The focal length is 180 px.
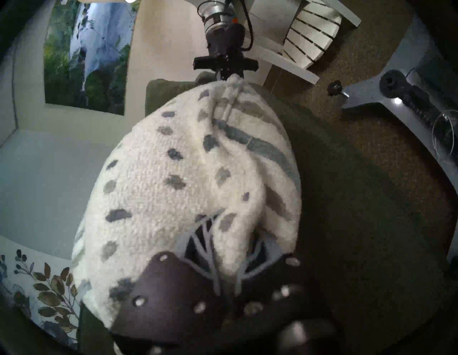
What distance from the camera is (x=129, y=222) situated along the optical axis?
9.4 cm

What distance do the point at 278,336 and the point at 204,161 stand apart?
10.3 cm

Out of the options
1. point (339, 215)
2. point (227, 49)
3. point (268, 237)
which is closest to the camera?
point (268, 237)

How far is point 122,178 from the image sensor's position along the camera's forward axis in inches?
4.27

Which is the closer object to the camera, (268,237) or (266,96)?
(268,237)

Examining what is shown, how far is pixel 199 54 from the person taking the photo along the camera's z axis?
1283mm

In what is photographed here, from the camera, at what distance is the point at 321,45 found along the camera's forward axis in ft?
2.383

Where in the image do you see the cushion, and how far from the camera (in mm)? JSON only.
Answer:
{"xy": [188, 178], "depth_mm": 114}

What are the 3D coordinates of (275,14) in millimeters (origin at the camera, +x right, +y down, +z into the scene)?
(352, -1225, 1085)

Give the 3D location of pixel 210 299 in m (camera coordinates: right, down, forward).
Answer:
(-0.006, 0.043, 0.058)

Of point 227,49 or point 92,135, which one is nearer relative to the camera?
point 227,49

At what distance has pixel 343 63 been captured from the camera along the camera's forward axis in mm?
720

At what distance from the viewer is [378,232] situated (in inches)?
6.50

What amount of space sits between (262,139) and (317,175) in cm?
14.8

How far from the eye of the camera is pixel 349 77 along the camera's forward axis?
69.3 cm

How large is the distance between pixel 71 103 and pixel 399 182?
2230 mm

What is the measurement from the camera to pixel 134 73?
1.278 m

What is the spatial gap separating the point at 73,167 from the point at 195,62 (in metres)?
1.539
